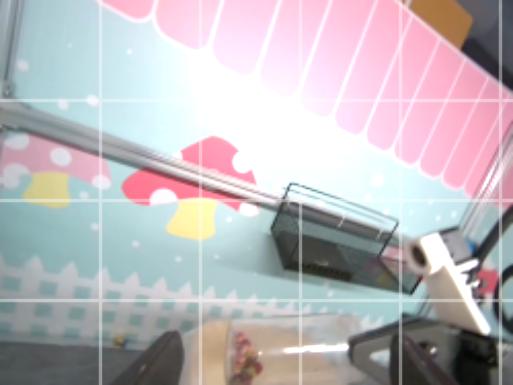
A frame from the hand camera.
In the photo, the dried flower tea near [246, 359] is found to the left of the gripper.
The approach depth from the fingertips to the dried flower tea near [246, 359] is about 2.6 in.
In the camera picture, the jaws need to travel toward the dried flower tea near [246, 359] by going down.
